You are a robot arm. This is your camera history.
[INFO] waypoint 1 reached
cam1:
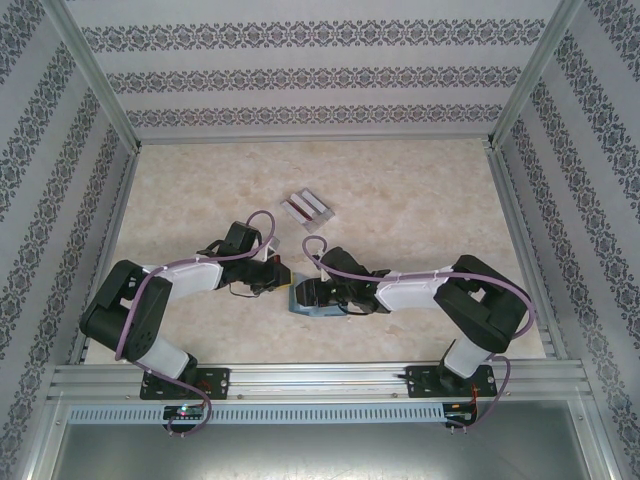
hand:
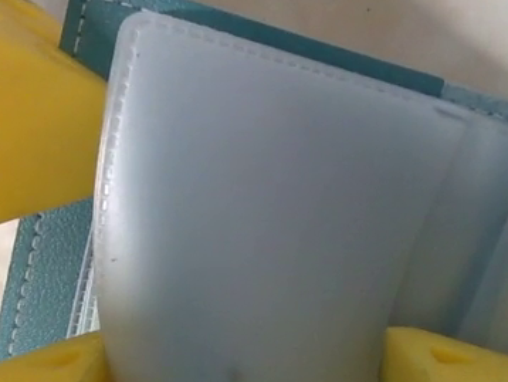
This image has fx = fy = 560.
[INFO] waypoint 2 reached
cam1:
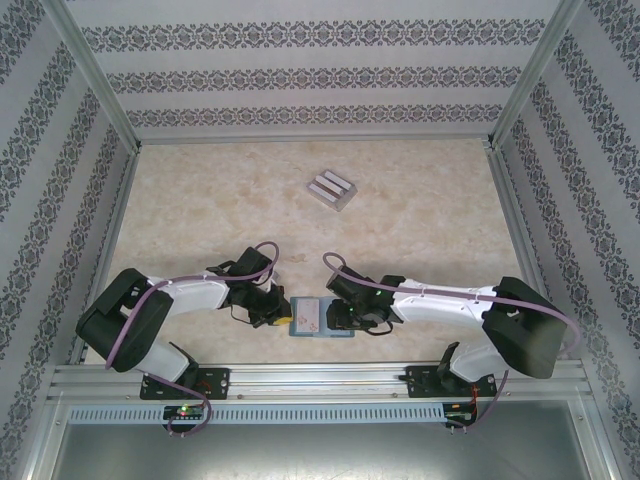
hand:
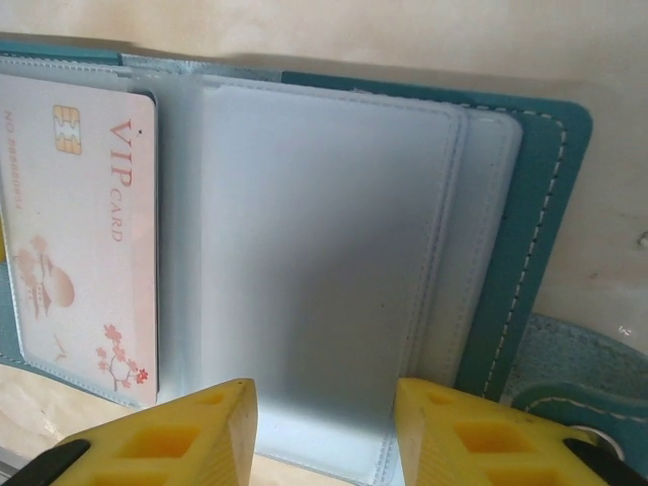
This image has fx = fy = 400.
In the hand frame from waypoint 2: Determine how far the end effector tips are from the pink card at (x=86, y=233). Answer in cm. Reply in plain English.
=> 7.9 cm from the fingertips.
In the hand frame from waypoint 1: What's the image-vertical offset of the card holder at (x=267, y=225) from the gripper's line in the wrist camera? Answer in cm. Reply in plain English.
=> Offset is 2.8 cm up.
